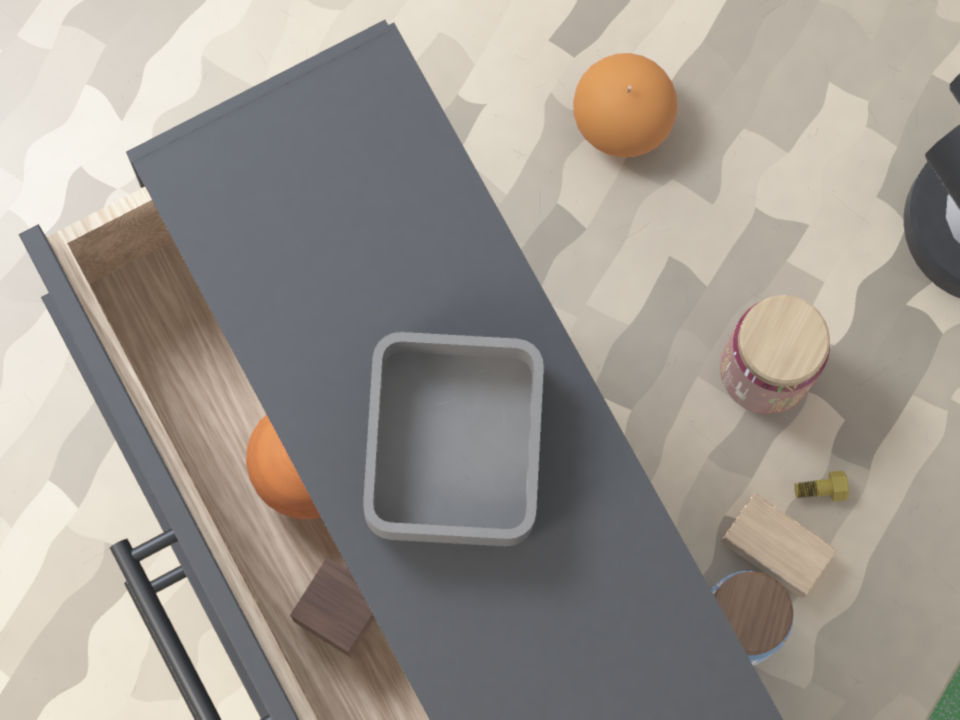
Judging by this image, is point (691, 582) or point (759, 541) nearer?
point (691, 582)

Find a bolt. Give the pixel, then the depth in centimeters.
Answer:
(825, 487), 189.8 centimeters

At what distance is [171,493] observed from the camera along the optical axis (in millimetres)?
1371

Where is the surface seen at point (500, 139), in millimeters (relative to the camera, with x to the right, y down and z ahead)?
(15, -161, 1960)

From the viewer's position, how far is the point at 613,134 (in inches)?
74.91

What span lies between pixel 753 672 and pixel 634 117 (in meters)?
0.639

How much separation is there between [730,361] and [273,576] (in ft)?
1.603

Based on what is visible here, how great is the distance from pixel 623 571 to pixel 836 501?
58.3 centimetres

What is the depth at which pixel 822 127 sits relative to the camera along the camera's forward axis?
6.449 ft

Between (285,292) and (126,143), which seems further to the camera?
(126,143)

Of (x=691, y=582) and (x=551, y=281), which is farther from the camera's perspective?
(x=551, y=281)

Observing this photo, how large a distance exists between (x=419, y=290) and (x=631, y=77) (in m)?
0.558

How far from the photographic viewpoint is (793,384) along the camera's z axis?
1823 millimetres

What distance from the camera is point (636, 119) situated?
189.7 centimetres

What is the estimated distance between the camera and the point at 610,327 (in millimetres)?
1934

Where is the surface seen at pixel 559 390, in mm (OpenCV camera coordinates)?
(41, 16, 1376)

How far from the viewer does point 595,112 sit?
190.2 centimetres

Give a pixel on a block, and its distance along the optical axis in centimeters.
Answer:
(778, 545), 188.1 centimeters

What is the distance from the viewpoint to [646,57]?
1.923 meters
